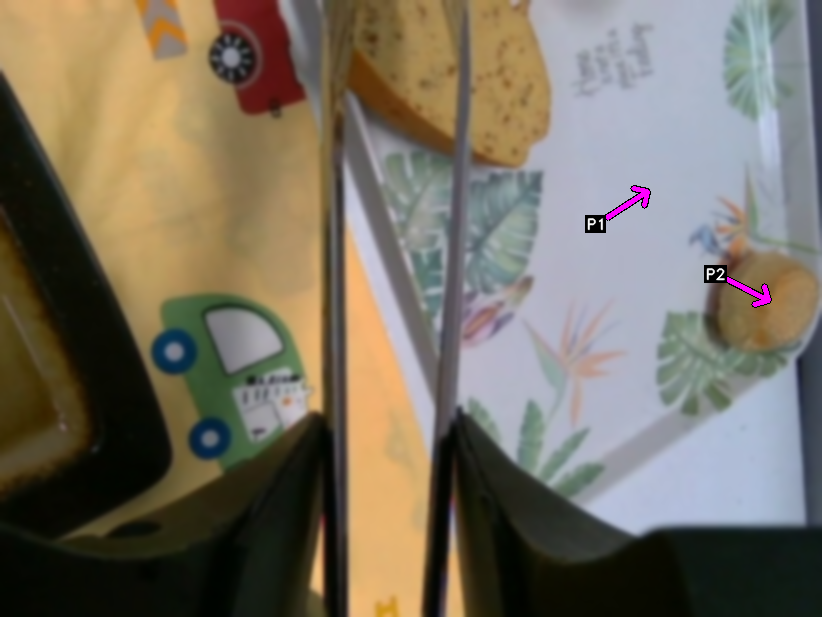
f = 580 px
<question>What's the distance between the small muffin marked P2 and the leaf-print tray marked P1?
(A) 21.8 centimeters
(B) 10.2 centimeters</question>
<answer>B</answer>
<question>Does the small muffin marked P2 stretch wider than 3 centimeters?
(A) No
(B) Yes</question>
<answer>B</answer>
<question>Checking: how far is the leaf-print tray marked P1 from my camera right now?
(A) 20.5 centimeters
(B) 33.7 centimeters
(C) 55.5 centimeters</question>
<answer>B</answer>
